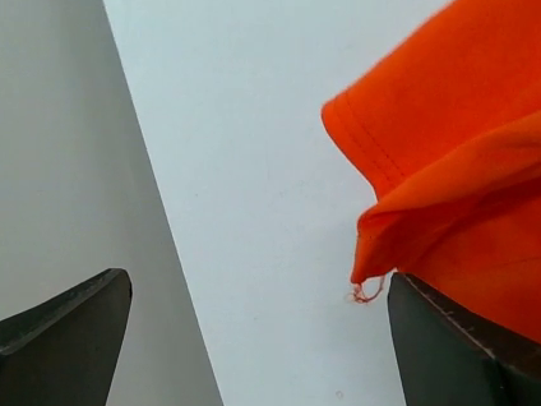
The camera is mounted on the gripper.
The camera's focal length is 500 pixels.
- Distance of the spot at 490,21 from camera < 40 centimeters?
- yes
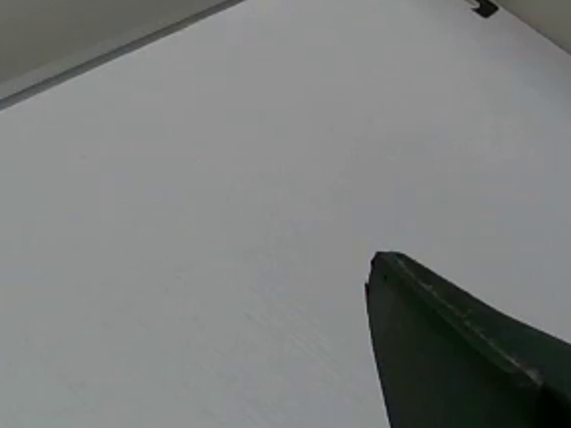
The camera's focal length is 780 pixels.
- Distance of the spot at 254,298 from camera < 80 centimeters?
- yes
